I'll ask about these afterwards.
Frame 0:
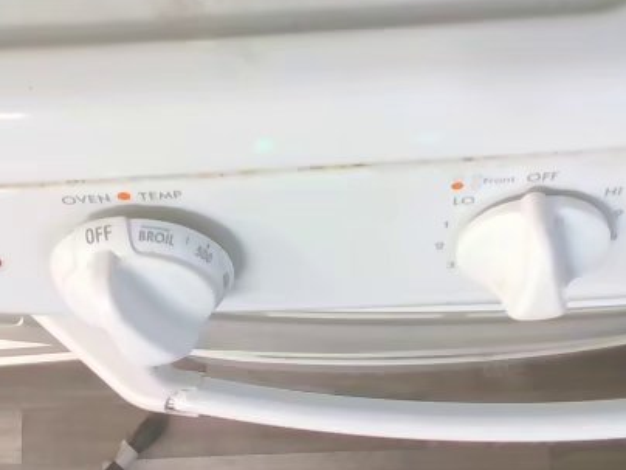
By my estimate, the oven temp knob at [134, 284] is 29 centimetres from the camera.
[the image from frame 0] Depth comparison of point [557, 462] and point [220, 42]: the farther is point [557, 462].
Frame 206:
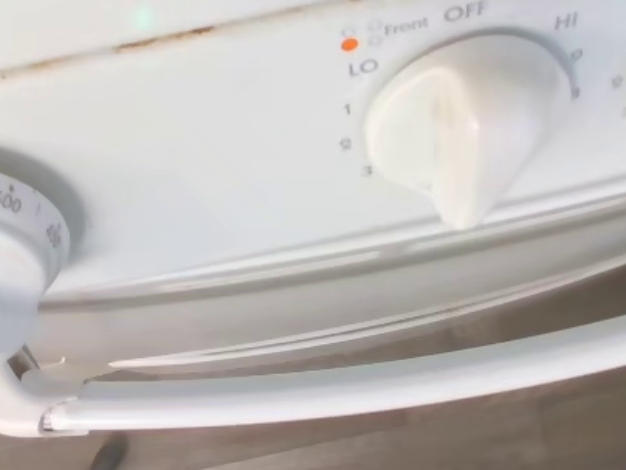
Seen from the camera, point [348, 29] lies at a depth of 20 centimetres.
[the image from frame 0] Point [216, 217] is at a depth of 30 centimetres.
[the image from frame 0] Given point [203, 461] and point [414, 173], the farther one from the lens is point [203, 461].
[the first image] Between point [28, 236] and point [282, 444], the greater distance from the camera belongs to point [282, 444].
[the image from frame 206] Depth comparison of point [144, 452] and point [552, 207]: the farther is point [144, 452].
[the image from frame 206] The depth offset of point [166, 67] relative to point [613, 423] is -88 centimetres.
